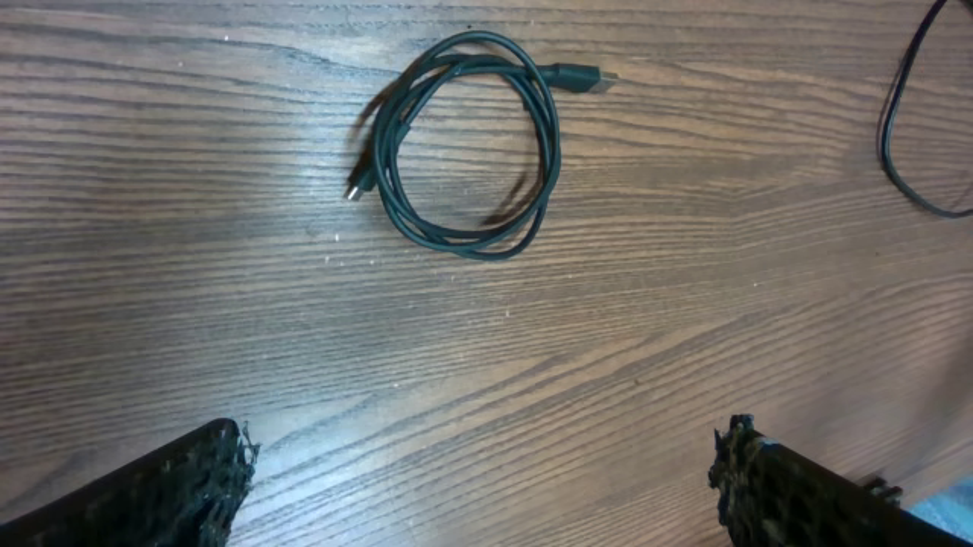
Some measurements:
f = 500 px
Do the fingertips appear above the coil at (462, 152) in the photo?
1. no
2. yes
1. no
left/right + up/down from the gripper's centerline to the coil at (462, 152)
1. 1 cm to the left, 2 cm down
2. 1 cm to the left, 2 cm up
2. 1 cm to the left, 2 cm up
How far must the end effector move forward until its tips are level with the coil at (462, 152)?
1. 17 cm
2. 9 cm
1. 17 cm
